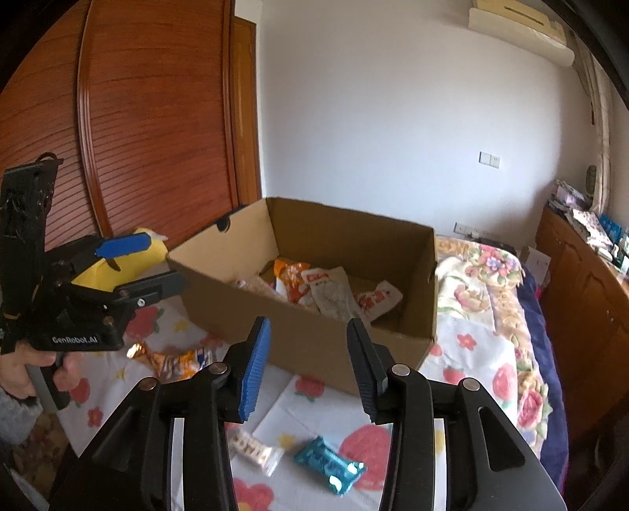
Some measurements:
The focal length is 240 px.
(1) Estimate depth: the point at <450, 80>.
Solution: 111.0 centimeters.
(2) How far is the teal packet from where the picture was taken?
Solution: 15.9 centimeters.
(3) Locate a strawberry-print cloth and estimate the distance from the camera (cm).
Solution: <472, 354>, 26.7 centimeters
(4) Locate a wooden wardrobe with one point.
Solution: <149, 110>
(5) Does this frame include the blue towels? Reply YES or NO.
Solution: NO.
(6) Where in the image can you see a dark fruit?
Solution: I can't find the dark fruit in this picture.
